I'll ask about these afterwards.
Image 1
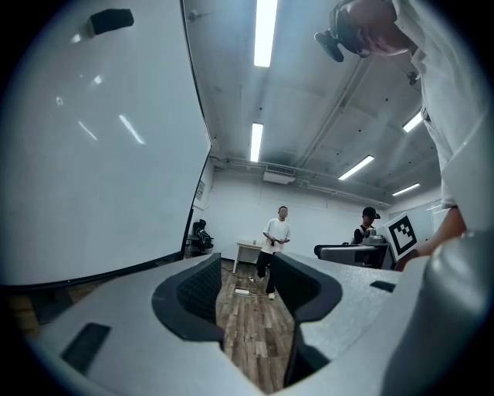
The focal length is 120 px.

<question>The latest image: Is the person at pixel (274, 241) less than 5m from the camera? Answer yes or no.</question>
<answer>yes</answer>
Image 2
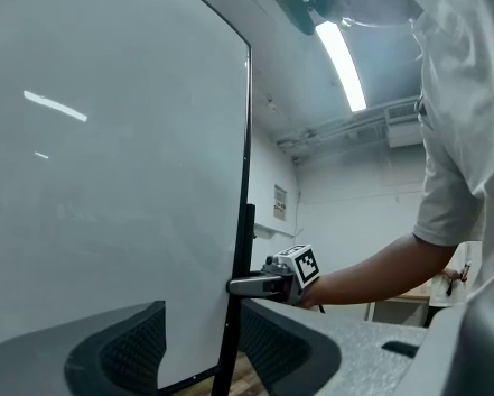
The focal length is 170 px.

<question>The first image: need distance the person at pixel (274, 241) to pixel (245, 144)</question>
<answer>~2.8m</answer>
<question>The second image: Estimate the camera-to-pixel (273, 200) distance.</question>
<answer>~3.0m</answer>
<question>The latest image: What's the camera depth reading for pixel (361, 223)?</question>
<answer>~2.9m</answer>
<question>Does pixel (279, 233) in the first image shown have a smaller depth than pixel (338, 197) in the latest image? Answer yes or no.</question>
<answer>yes</answer>
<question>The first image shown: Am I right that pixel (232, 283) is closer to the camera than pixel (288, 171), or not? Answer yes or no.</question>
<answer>yes</answer>
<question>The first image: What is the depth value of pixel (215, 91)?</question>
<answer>~1.8m</answer>
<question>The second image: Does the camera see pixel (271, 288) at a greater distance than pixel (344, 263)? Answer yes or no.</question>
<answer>no</answer>
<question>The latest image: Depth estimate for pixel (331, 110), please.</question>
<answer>~2.8m</answer>
